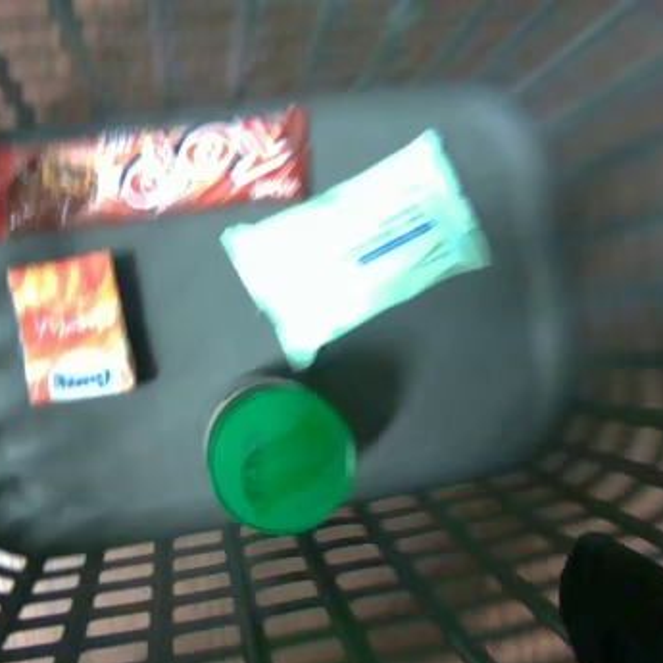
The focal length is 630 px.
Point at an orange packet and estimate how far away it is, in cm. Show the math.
Location: (66, 289)
Edge pixels: (59, 262), (84, 396)
Apparent span = √((84 - 59)² + (396 - 262)²) = 136 px
Physical span ≈ 6.9 cm
Depth = focal length × physical span / apparent span = 630 × 6.9 / 136 = 32.0 cm
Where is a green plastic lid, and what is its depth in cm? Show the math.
Location: (279, 448)
Edge pixels: (227, 509), (330, 406)
Apparent span = √((330 - 227)² + (509 - 406)²) = 146 px
Physical span ≈ 6.4 cm
Depth = focal length × physical span / apparent span = 630 × 6.4 / 146 = 27.6 cm
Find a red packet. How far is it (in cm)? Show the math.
Location: (129, 173)
Edge pixels: (137, 128), (149, 218)
Apparent span = √((149 - 137)² + (218 - 128)²) = 91 px
Physical span ≈ 4.7 cm
Depth = focal length × physical span / apparent span = 630 × 4.7 / 91 = 32.5 cm
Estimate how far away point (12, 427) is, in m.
0.344
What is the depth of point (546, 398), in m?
0.371
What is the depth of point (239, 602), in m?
0.268
